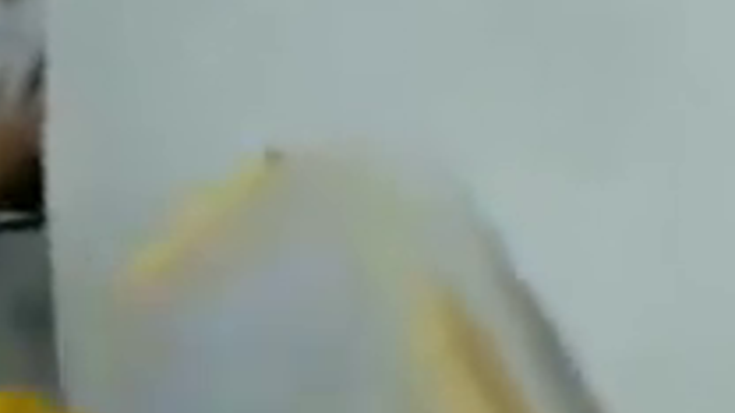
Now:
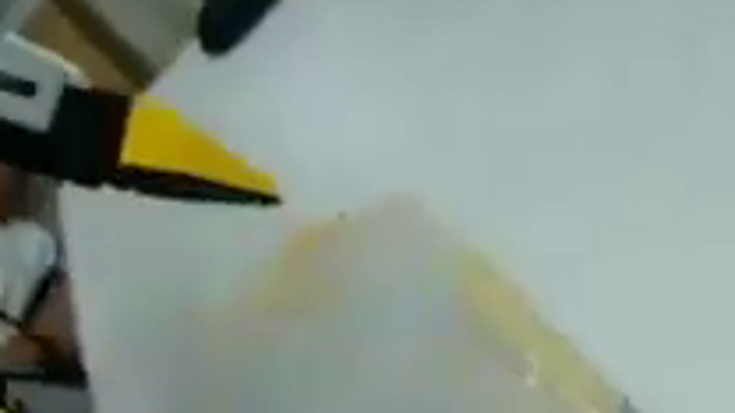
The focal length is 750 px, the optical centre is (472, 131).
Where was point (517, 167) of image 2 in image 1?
[542, 59]
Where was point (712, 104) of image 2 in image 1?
out of view
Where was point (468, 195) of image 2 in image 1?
[475, 84]
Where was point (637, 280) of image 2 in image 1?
[668, 275]
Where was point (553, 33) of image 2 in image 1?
out of view
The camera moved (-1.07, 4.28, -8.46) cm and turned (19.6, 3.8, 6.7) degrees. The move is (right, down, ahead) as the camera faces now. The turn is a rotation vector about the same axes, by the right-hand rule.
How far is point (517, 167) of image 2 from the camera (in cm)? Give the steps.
Same point in image 1: (542, 59)
Lens distortion: small
Corrected for the turn = (542, 59) rotated by (-19.6, -3.8, -6.7) degrees = (499, 314)
Parallax in y = 314 − 167 = 147 px
Pixels from centre = 314 − 131 = 183 px
Depth = (focal length × move down − pixels from centre × move ahead) / parallax = (750 × 4.28 − 183 × (-8.46)) / 147 = (3210 − (-1548.18)) / 147 = 4758.18 / 147 = 32.4 cm
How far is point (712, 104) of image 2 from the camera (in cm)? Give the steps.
Same point in image 1: out of view, so can't triangulate
Estimated depth ≈ 29.2 cm
